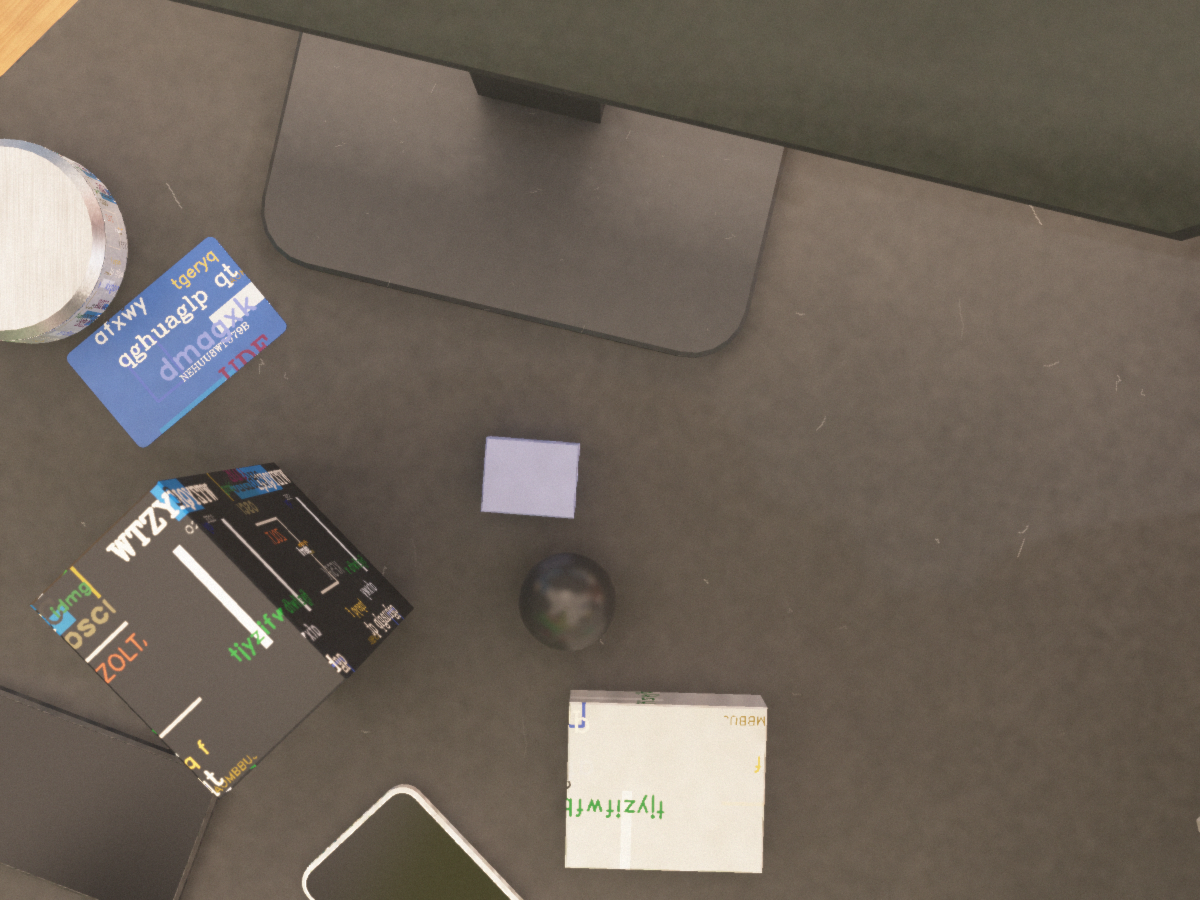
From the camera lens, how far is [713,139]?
0.587 metres

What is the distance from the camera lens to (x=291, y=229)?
0.588 metres

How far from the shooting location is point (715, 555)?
1.976 ft

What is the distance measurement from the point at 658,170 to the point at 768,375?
10.3cm

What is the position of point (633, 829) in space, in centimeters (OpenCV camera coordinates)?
(1.4, 16.4, 57.9)

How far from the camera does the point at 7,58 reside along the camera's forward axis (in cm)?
145.9

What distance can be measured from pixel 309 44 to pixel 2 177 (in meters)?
0.141

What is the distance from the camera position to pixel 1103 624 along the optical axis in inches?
23.75

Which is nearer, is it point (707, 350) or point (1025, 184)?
point (1025, 184)

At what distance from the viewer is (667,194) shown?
58.8cm

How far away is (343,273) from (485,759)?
226 mm

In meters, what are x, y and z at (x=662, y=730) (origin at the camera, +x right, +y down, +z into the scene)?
(0.027, 0.121, 0.578)

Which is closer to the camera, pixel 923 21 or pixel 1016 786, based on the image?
pixel 923 21

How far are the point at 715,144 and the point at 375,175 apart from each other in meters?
0.149

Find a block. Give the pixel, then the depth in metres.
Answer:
(530,477), 0.580 metres

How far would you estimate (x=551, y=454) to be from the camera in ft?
1.903

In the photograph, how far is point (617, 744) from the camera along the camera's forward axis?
0.578m

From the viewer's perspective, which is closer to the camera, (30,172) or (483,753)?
(30,172)
